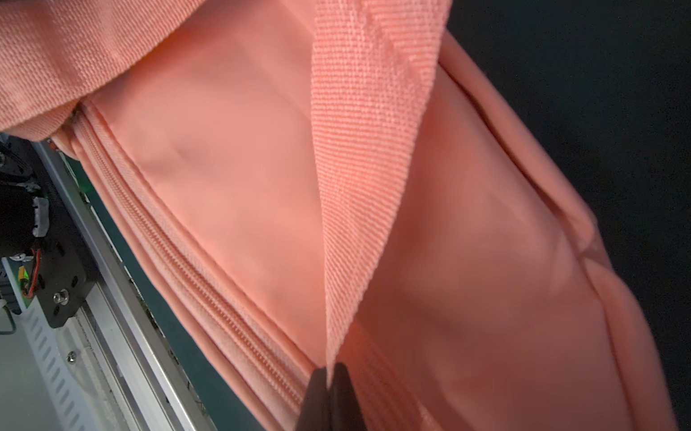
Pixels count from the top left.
> Find the distance between pixel (605, 11) and the camera. A rough figure will do.
Looking through the camera, pixel (605, 11) is about 150 mm away.
> Could you estimate how far pixel (203, 91) is from the camera? A rough figure will do.
The camera is separated from pixel (203, 91) by 117 mm.
> Tell me the distance from the viewpoint to pixel (123, 16). A rough figure will do.
Pixel (123, 16) has a depth from the camera of 107 mm.
> Which of pixel (153, 62) and pixel (67, 237) is at the greater distance from the camera?
When pixel (153, 62) and pixel (67, 237) are compared by camera distance, the farther is pixel (67, 237).
> 80 mm: is pixel (583, 0) farther than that from the camera?
yes
> does the camera sit more than 260 mm from pixel (675, 322)
no
